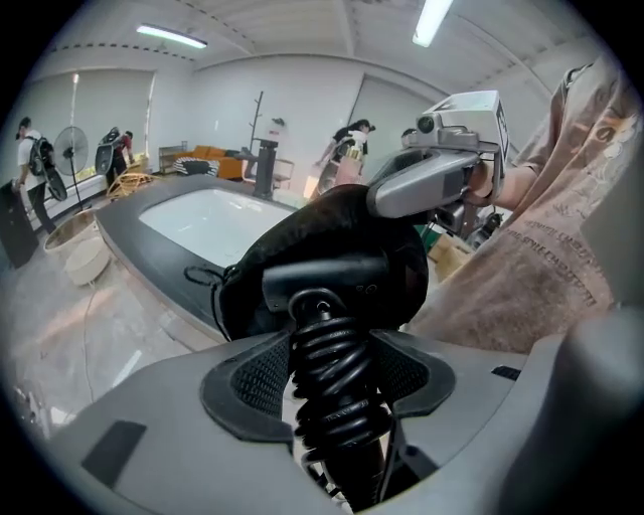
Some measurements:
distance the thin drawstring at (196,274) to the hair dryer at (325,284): 20.4 centimetres
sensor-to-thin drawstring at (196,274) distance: 18.5 centimetres
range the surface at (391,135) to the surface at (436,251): 235.6 centimetres
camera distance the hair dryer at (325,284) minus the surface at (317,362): 2.7 centimetres
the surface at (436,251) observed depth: 261.6 centimetres
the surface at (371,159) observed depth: 248.7 centimetres
